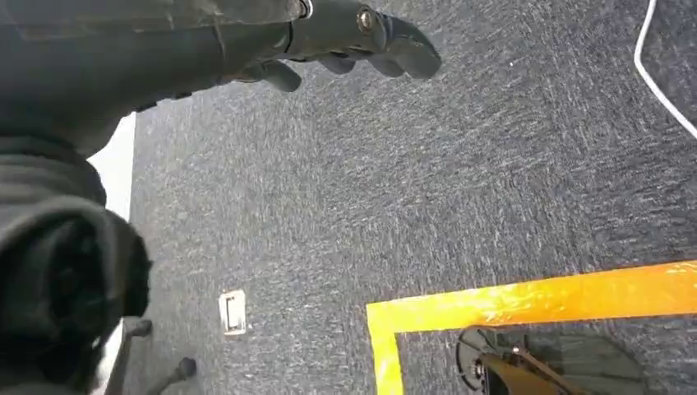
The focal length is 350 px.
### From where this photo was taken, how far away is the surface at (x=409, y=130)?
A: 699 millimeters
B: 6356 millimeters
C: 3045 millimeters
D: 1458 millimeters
A

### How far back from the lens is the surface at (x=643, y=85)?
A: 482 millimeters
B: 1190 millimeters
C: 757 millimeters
A

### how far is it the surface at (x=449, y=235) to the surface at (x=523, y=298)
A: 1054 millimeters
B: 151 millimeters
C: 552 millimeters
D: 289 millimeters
B

